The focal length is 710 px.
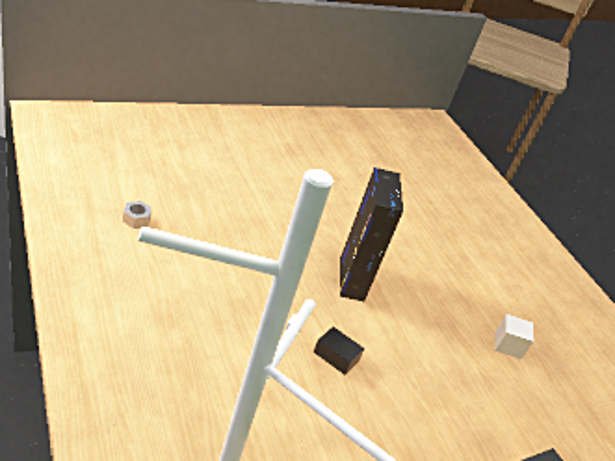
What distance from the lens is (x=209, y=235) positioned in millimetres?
1073

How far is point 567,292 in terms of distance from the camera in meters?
1.185

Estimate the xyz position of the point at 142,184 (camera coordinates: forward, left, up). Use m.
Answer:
(1.127, 0.265, 0.073)

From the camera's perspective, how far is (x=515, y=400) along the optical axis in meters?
0.966

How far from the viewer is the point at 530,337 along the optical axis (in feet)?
3.325

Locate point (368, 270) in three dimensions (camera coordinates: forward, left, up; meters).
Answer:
(1.005, -0.085, -0.057)

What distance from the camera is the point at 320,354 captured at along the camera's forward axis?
0.932m

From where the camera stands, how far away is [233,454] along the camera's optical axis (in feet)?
1.963

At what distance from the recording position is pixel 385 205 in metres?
0.939

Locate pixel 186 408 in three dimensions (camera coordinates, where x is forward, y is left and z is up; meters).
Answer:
(0.819, 0.142, -0.209)

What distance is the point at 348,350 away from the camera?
36.29 inches

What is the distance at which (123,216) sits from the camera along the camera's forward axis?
40.93 inches
